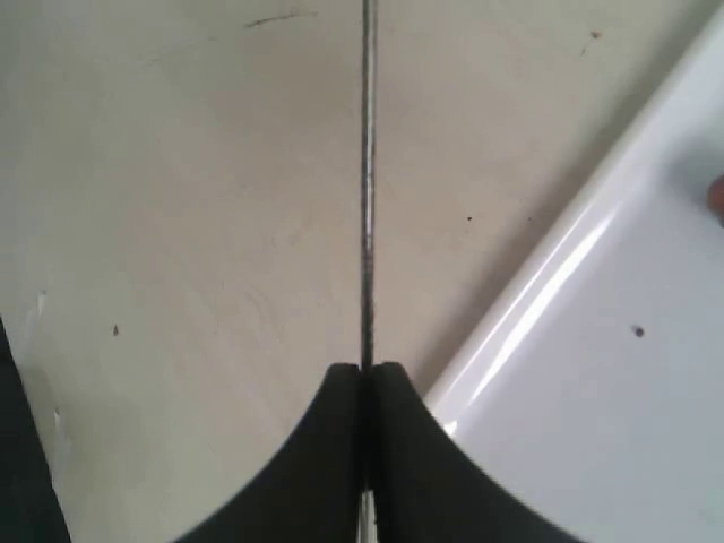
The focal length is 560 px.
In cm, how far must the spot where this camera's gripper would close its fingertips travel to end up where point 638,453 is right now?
11.9

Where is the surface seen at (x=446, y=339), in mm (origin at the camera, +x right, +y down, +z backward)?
(37, 39, -239)

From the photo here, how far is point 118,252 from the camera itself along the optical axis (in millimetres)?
405

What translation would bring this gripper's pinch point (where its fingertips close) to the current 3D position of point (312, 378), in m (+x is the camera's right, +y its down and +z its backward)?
(-0.025, 0.031, -0.158)

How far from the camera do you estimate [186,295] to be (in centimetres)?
35.0

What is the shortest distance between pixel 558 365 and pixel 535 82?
0.118m

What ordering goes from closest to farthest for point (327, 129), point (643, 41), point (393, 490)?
point (393, 490), point (643, 41), point (327, 129)

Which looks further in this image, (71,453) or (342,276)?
(71,453)

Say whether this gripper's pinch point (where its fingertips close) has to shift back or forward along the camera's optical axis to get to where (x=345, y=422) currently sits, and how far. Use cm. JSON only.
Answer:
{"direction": "back", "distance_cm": 3.1}

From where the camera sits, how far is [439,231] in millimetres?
251

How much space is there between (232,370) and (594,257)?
0.660 ft

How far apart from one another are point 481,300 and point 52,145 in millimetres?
432

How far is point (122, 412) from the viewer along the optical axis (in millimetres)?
365

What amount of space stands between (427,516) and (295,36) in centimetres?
31.6

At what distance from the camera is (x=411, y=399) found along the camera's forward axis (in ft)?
0.313

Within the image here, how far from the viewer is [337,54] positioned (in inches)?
12.25

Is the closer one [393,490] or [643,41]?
[393,490]

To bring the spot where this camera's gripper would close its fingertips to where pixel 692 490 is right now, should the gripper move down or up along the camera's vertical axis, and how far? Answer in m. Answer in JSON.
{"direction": "down", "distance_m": 0.042}

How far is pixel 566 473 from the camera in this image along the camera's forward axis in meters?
0.200

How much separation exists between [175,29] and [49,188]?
0.187 metres

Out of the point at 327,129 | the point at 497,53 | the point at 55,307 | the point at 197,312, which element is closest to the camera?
the point at 497,53

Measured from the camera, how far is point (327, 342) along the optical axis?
0.910 ft

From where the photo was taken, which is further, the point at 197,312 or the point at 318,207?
the point at 197,312

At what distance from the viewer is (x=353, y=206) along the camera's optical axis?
0.932ft

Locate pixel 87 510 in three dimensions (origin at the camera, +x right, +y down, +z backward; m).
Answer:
(-0.177, 0.170, -0.366)

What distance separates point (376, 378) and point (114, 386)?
325mm

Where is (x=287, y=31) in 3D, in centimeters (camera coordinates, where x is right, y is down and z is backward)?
(-4.4, -13.2, -34.0)
